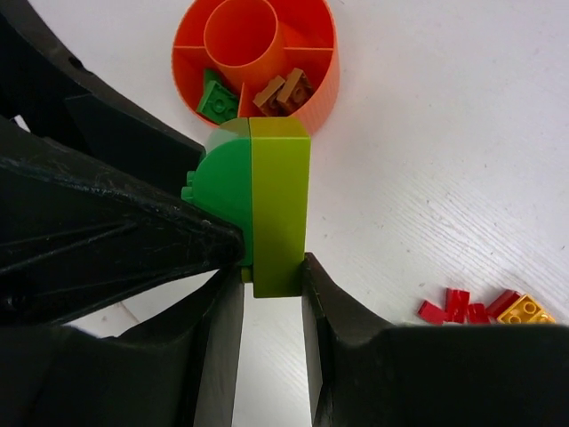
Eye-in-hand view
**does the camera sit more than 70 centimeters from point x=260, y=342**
No.

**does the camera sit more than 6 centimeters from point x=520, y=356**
No.

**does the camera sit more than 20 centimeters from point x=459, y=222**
Yes.

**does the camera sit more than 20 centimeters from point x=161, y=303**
Yes.

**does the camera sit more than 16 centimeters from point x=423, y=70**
Yes.

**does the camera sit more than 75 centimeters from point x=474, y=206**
No.

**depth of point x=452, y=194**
34.3 centimeters.

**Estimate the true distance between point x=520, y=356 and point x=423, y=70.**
38.6 centimeters.

